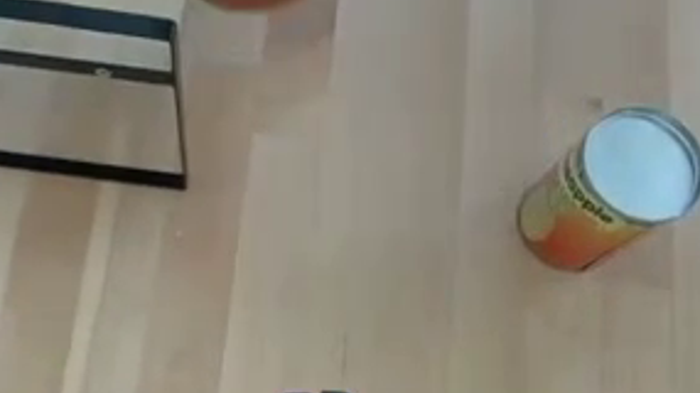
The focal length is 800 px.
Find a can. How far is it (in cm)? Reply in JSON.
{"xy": [617, 190], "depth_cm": 42.4}
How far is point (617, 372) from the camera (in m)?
0.50
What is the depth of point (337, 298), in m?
0.51
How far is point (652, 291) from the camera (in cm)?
51.0
